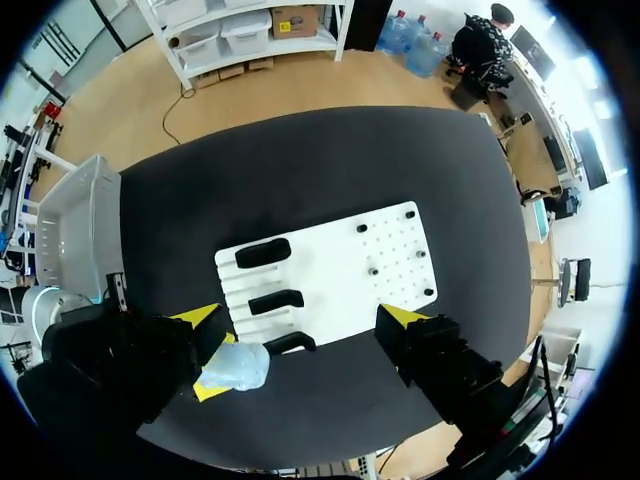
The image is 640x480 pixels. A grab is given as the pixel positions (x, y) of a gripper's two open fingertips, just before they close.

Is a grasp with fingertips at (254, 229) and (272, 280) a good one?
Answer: Yes

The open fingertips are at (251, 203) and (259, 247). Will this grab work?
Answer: No

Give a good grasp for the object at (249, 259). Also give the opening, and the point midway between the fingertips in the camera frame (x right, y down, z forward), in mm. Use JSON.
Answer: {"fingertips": [[259, 236], [269, 273]], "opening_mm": 48, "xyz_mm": [-53, 26, 258]}

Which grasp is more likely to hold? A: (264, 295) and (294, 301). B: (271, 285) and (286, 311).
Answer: B

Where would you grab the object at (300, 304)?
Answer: [[272, 283], [281, 315]]

